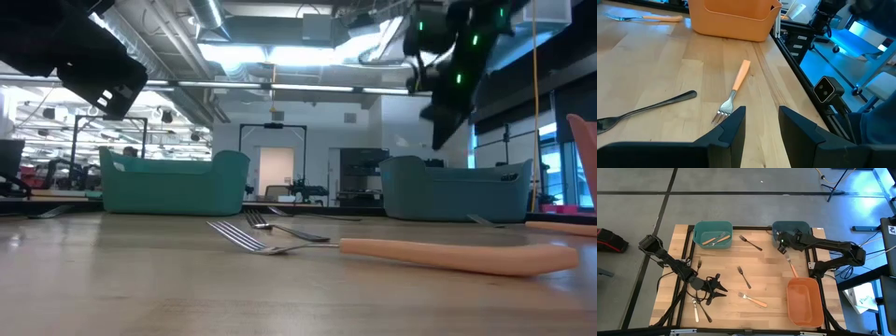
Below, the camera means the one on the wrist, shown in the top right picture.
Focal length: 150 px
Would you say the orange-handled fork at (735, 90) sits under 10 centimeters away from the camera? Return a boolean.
False
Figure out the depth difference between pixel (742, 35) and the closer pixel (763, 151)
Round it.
24 centimeters
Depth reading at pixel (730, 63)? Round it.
37 centimeters
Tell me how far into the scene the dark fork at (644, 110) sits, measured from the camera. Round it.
22 centimeters
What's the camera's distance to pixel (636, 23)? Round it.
42 centimeters
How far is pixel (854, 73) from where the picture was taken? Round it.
240 centimeters
